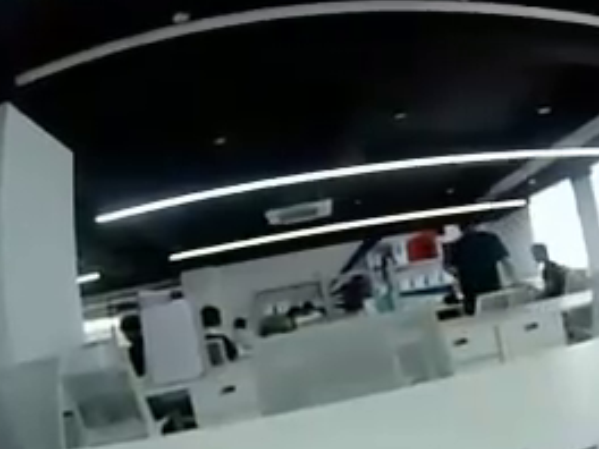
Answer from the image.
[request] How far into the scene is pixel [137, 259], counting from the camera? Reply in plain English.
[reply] Measured from the camera, pixel [137, 259] is 6.21 m away.
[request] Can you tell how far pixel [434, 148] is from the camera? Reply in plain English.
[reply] The range from the camera to pixel [434, 148] is 5.09 m.
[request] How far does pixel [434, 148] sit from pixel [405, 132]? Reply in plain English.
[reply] Going straight from pixel [405, 132] to pixel [434, 148] covers 0.52 m.
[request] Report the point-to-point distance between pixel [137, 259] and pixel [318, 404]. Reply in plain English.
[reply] The 3D distance between pixel [137, 259] and pixel [318, 404] comes to 5.47 m.
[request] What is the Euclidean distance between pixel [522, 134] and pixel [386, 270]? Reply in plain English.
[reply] The distance from pixel [522, 134] to pixel [386, 270] is 2.17 m.
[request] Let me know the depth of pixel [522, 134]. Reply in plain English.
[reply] Seen from the camera, pixel [522, 134] lies at a depth of 4.86 m.
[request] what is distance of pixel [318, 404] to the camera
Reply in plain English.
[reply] Along the camera's viewing axis, pixel [318, 404] is 1.22 m out.
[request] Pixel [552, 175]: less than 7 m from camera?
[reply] Yes.
